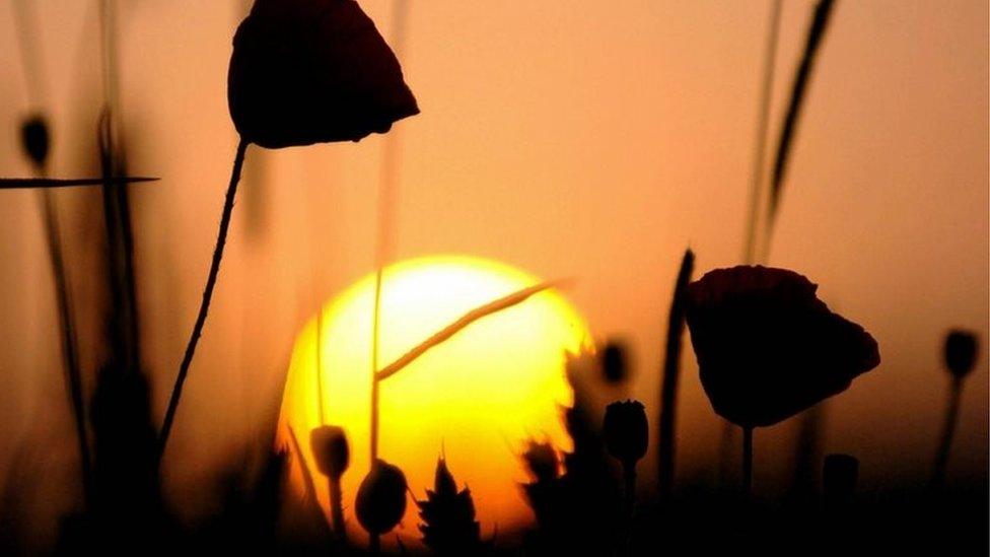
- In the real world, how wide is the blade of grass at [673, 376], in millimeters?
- Approximately 5 millimeters
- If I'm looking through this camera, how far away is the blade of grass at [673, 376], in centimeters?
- Approximately 50 centimeters
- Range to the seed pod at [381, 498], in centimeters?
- Approximately 43 centimeters
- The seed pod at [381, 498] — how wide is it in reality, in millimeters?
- Approximately 14 millimeters
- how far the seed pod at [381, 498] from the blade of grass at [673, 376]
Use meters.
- Approximately 0.12 meters
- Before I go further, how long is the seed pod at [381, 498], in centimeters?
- Approximately 2 centimeters
